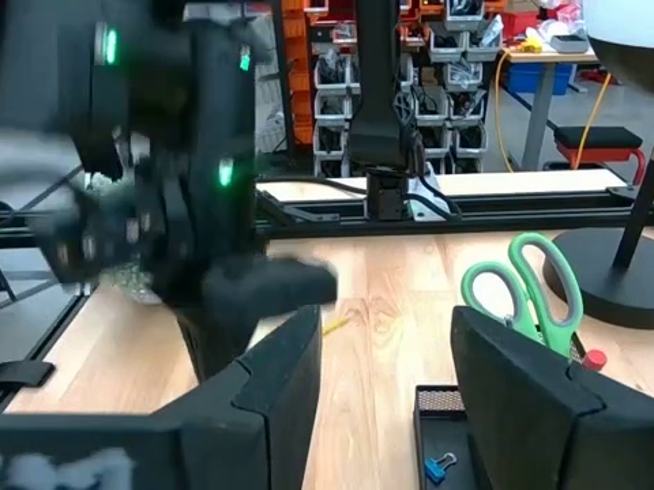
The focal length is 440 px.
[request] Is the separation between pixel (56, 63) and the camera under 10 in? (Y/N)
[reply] Y
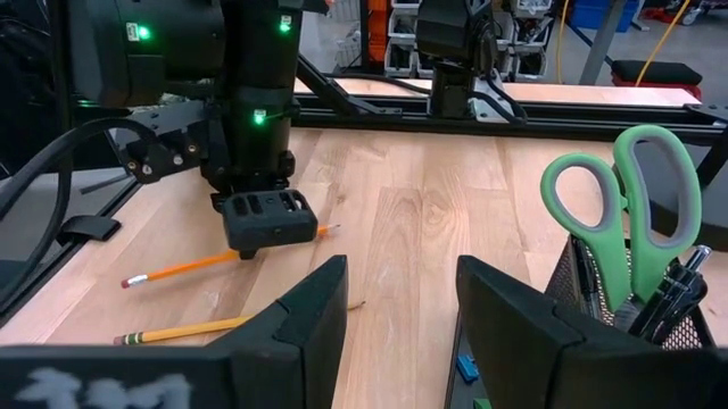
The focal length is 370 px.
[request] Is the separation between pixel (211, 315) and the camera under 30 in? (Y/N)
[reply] Y
